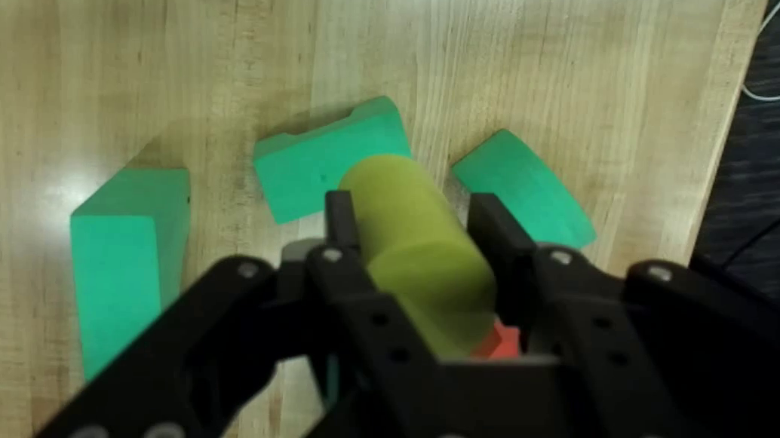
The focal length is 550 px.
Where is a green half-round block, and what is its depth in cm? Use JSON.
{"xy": [502, 169], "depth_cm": 28.5}
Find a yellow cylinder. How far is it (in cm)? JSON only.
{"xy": [425, 261], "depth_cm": 13.7}
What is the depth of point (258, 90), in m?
0.298
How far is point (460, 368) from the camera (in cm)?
9.2
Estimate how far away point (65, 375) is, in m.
0.342
